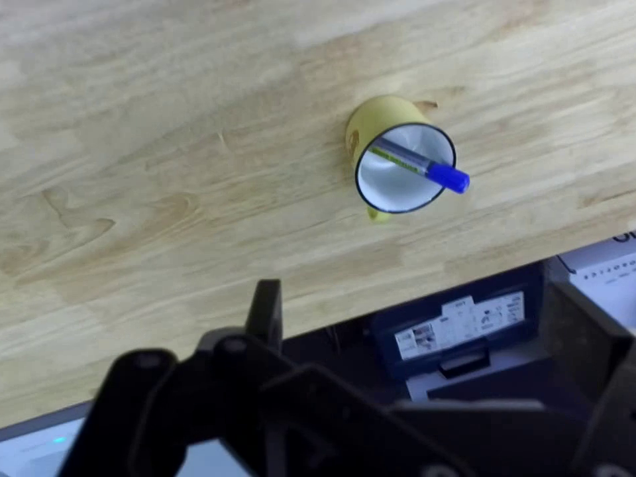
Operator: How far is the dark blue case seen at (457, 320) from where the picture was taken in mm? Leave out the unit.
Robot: 1068
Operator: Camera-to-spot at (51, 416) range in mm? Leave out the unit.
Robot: 1051
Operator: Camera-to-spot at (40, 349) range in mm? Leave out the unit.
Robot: 639
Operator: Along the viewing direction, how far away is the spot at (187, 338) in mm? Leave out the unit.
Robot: 667
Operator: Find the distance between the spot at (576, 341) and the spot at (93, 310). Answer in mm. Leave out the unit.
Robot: 595
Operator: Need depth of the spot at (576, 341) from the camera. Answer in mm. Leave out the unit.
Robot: 137
